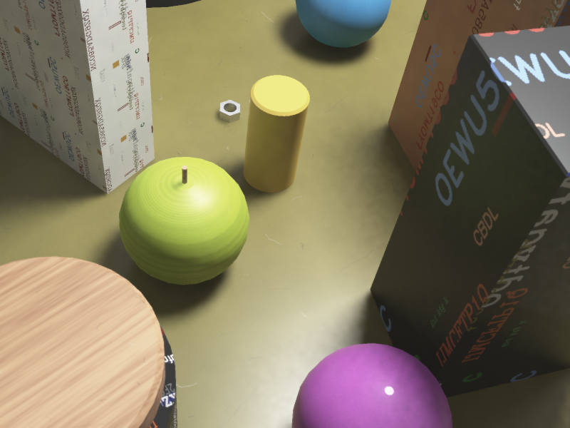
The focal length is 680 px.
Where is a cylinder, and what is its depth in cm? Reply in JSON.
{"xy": [275, 133], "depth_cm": 36.4}
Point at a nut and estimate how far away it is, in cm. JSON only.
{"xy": [231, 108], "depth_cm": 44.2}
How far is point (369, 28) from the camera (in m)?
0.464
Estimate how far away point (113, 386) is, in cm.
20.6
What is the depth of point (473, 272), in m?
0.260
